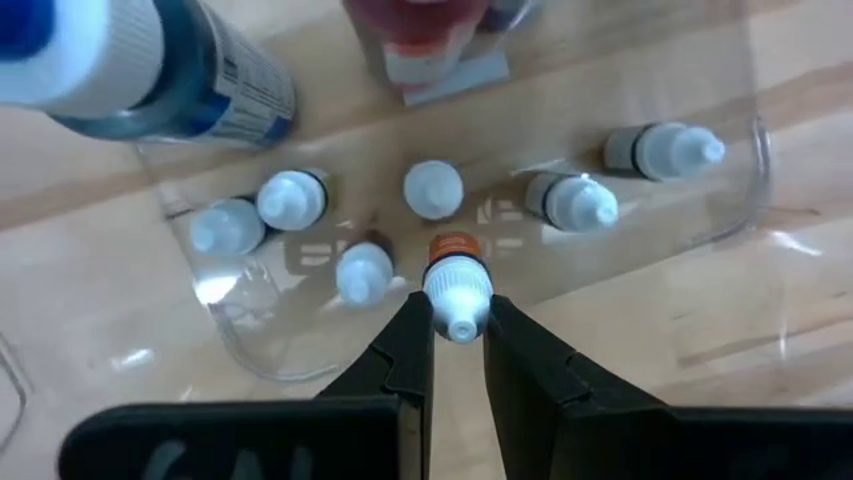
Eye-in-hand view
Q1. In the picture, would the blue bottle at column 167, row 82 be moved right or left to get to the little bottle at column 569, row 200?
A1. right

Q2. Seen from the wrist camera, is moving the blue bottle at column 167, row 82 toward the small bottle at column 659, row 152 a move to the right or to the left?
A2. right

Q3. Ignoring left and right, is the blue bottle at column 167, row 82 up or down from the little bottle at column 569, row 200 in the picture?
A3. up

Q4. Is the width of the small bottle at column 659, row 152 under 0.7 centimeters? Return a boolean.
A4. false

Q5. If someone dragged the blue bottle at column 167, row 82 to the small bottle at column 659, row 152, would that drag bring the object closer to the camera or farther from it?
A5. farther

